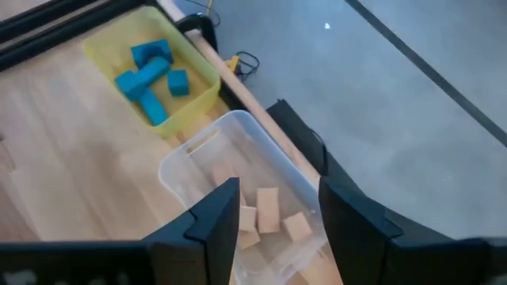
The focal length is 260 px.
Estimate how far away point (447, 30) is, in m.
1.669
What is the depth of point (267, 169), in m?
0.400
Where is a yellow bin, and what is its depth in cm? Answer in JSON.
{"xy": [143, 27], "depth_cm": 42.7}
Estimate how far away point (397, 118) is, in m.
1.416
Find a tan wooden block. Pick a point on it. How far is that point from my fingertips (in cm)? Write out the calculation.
Where the fingertips would meet: at (283, 186), depth: about 10.9 cm
Tan wooden block: at (298, 228), depth: about 34.5 cm
Ahead = object depth - fingertip depth = 34.5 - 10.9 = 23.6 cm
Right of the fingertips: about 4.3 cm
Down from the fingertips: about 9.7 cm
Distance = sqrt(ahead^2 + right^2 + down^2) = sqrt(23.6^2 + 4.3^2 + 9.7^2) = 25.9 cm
